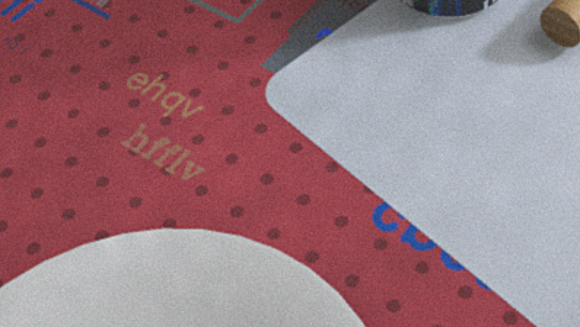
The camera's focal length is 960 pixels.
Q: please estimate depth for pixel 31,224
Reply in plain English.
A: Maybe 45.9 cm.
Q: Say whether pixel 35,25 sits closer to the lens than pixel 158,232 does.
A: Nope
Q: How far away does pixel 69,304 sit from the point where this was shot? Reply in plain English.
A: Roughly 41.5 cm from the viewpoint.
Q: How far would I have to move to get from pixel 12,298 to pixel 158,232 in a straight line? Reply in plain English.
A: Somewhere around 6.4 cm.
